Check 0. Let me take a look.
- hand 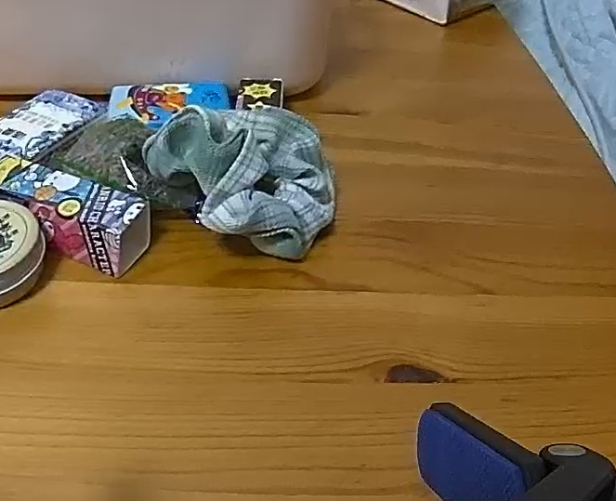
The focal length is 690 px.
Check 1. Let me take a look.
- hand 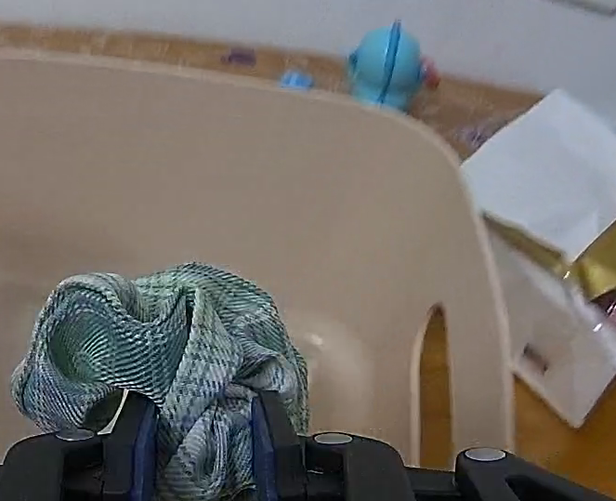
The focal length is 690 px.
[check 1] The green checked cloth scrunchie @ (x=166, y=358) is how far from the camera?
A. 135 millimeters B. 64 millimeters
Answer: A
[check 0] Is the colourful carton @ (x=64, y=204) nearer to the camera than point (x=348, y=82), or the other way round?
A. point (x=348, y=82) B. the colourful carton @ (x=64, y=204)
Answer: B
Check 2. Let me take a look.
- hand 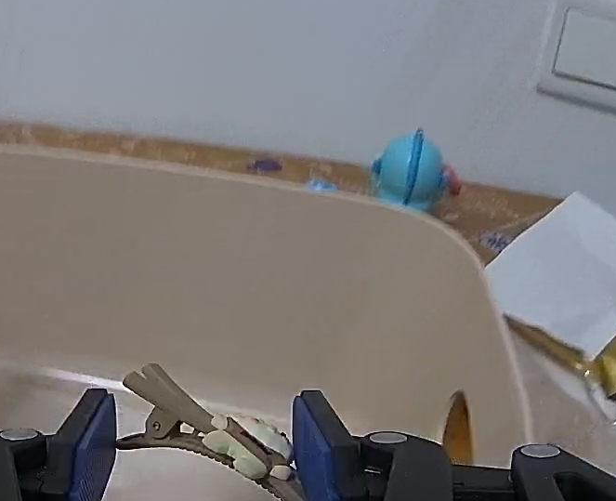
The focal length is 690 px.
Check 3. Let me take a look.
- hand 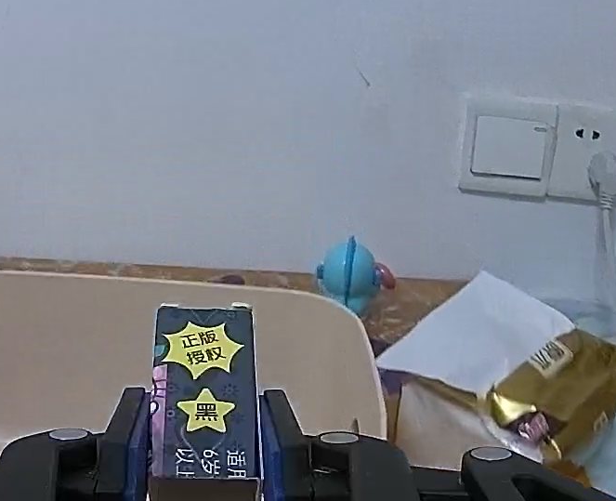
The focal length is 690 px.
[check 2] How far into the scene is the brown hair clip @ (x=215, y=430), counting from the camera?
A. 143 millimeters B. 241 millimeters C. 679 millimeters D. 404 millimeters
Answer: A
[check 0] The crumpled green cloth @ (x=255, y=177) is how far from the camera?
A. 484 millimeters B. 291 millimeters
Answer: B
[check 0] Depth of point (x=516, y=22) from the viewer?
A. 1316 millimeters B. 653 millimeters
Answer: B
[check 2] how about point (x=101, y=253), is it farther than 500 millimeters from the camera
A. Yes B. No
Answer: B
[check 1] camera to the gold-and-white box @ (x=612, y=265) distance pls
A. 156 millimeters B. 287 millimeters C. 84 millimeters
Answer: B
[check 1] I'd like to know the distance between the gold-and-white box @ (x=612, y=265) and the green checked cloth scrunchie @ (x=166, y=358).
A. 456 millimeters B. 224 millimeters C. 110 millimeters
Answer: B
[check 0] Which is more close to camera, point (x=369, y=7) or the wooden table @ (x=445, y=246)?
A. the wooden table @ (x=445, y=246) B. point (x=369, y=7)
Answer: A
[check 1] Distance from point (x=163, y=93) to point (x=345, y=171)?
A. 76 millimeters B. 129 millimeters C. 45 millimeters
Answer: A
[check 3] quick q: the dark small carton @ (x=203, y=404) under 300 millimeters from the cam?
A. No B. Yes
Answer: B
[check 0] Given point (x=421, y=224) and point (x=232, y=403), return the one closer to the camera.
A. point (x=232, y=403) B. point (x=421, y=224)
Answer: A
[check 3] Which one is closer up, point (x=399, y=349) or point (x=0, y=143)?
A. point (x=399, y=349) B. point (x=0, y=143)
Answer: A
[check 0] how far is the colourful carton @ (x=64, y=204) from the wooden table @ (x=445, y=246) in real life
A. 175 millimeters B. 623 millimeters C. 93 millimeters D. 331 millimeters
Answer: A
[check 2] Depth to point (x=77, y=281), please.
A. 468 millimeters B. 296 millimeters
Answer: B
